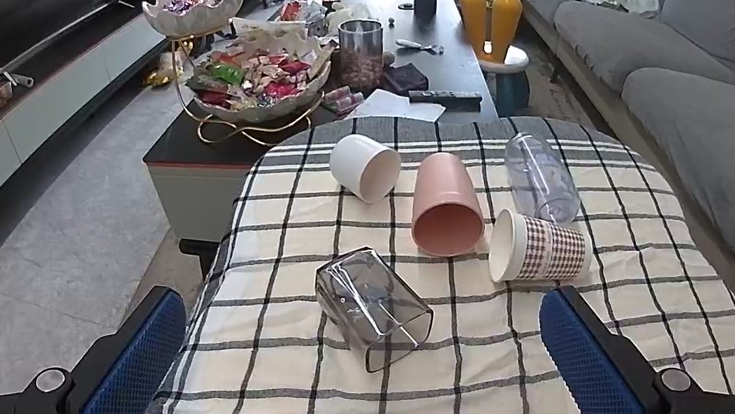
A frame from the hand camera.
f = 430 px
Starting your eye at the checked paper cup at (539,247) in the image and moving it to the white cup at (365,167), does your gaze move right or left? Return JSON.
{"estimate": "left"}
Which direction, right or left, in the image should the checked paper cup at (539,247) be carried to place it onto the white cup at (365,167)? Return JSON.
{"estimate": "left"}
